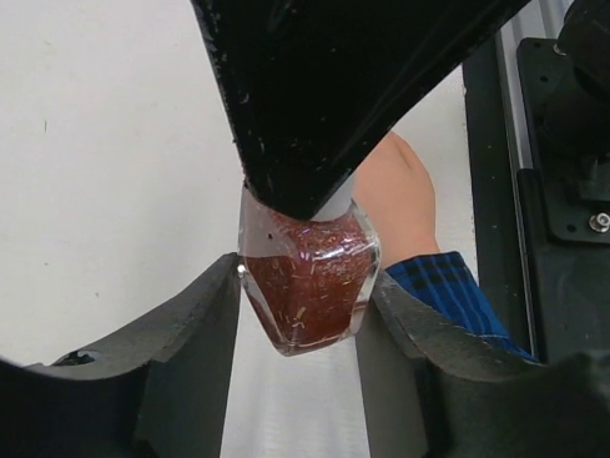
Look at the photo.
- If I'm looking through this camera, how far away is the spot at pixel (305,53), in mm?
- 71 millimeters
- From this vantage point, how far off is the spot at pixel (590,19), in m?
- 0.279 meters
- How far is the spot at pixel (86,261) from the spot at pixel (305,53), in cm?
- 31.6 centimeters
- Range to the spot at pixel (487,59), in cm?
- 43.4 centimeters
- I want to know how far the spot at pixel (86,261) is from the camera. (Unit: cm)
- 34.3 centimeters
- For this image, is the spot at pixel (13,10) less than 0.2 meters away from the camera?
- Nope
